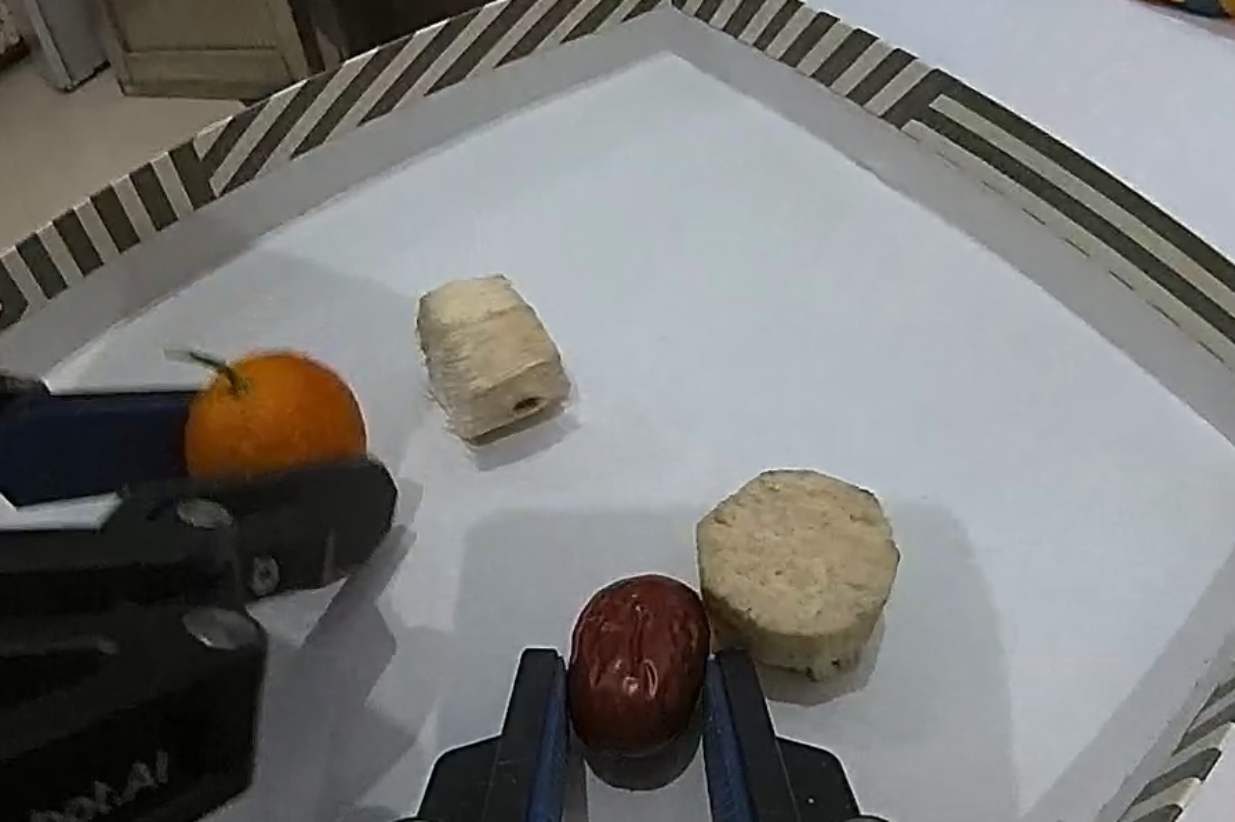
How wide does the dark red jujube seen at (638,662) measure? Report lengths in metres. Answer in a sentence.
Width-wise, the dark red jujube seen at (638,662) comes in at 0.019 m.
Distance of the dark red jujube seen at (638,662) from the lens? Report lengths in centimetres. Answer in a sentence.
From the viewpoint of this photo, the dark red jujube seen at (638,662) is 11.4 cm away.
